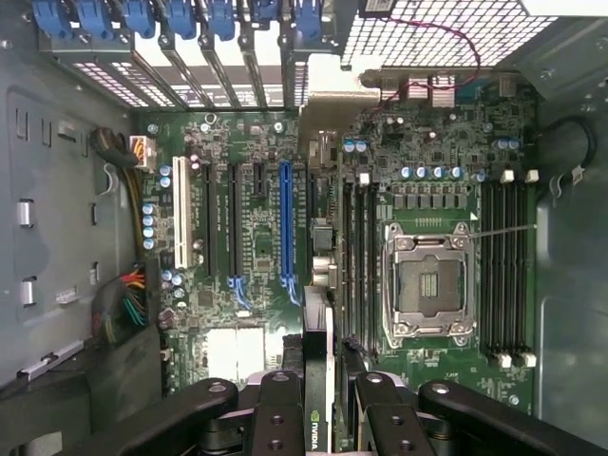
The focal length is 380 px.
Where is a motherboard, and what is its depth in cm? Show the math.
Pixel: (402, 214)
Edges: (154, 256), (534, 247)
Apparent size = √((534 − 154)² + (256 − 247)²) = 380 px
Physical size ≈ 31.1 cm
Distance = focal length × physical size ÷ apparent size = 380 × 31.1 ÷ 380 = 31.1 cm
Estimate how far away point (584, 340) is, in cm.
25.9
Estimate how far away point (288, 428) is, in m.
0.080
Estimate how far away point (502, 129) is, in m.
0.305
